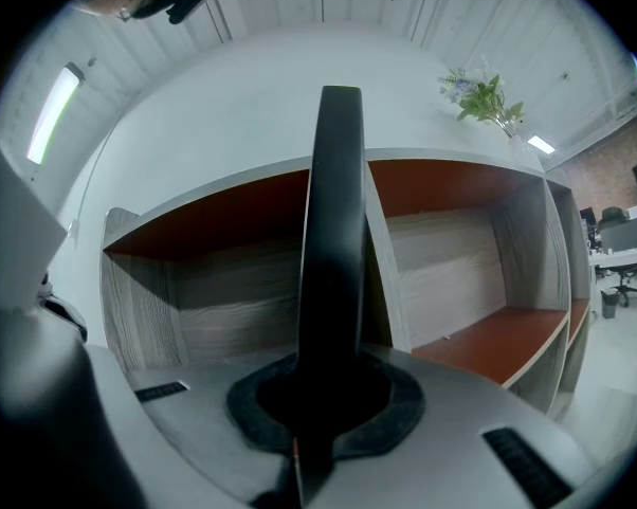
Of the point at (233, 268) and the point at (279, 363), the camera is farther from the point at (233, 268).
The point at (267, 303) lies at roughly 0.22 m from the camera.
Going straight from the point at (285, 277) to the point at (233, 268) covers 0.08 m.
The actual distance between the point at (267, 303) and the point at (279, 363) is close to 0.16 m.
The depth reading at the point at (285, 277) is 0.22 m.
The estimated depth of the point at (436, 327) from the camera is 0.20 m.
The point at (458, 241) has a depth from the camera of 0.21 m.
